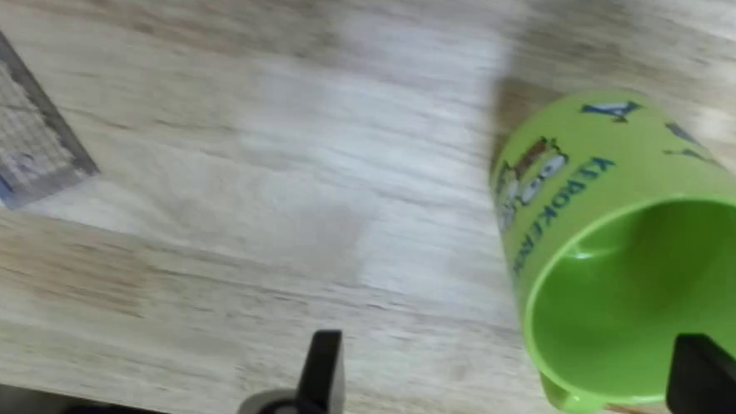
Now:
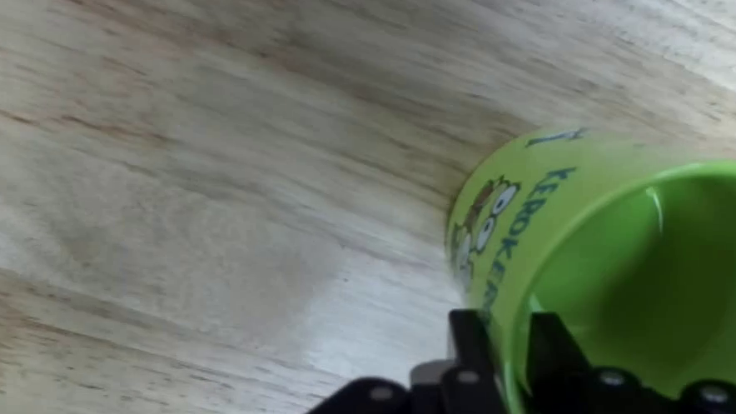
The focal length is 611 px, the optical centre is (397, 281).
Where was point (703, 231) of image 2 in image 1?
hidden
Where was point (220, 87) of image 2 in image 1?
[269, 84]
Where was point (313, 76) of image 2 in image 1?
[343, 66]
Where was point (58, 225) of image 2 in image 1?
[161, 200]
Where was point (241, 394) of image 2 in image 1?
[314, 308]
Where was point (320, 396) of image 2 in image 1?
[375, 306]
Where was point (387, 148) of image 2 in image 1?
[411, 118]
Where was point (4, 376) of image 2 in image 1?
[140, 306]
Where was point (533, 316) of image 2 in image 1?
moved
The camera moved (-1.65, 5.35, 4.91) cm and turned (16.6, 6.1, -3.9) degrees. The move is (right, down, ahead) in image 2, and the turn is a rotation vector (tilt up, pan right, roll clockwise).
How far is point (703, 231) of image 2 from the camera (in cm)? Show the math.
In image 1: hidden, so can't triangulate
Estimated depth: about 20.1 cm
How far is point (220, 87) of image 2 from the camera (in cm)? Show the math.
In image 1: (269, 84)
Lens distortion: small
Without the rotation = (269, 84) rotated by (-16.6, -6.1, 3.9) degrees = (215, 255)
Disparity in y = 255 - 87 = 168 px
Pixels from centre = 255 - 281 = -26 px
Depth = (focal length * move down - pixels from centre * move ahead) / disparity = (611 * 5.35 - (-26) * 4.91) / 168 = (3268.85 - (-127.66)) / 168 = 3396.51 / 168 = 20.2 cm
